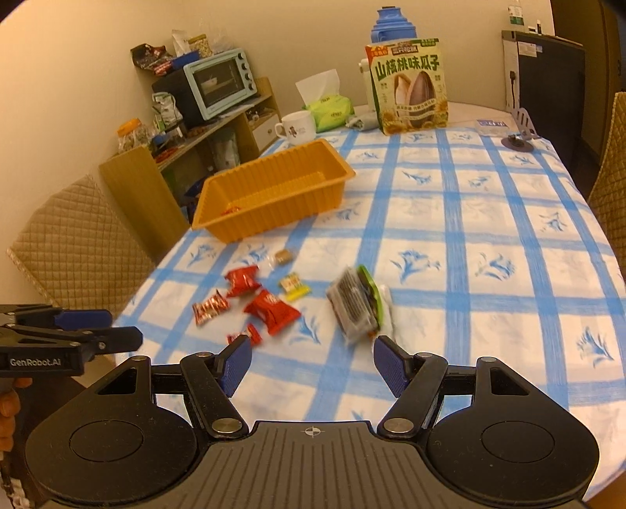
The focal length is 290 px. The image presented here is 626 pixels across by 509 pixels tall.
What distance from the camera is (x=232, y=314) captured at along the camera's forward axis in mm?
378

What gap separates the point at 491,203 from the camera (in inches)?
16.00

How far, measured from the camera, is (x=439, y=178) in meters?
0.489

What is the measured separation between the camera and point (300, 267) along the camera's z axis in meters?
0.411

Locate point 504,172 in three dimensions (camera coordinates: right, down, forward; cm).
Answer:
(38.0, -19.5, 46.2)

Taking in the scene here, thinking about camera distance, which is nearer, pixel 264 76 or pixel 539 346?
pixel 539 346

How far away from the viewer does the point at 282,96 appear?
141.7 cm

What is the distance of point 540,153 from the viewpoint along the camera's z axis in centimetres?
48.5

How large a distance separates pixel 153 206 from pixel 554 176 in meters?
1.272

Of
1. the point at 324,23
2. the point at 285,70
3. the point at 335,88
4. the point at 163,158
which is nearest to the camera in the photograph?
the point at 335,88

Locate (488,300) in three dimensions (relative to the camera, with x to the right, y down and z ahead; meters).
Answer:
(0.203, 0.034, 0.293)

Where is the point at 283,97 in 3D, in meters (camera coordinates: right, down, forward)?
(-0.159, -0.968, 1.423)

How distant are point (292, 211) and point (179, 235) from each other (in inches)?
31.81

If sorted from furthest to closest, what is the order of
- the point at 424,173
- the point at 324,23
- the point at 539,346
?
the point at 324,23 → the point at 424,173 → the point at 539,346

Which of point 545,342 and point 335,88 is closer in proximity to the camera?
point 545,342

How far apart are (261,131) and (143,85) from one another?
0.689m

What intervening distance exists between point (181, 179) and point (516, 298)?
1537 mm

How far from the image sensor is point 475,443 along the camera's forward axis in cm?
4.6

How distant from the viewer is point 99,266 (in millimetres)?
865

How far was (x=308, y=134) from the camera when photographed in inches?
28.99

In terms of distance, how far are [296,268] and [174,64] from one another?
49.31 inches

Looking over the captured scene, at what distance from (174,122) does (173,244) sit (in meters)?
0.575

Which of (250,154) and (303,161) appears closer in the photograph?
(303,161)
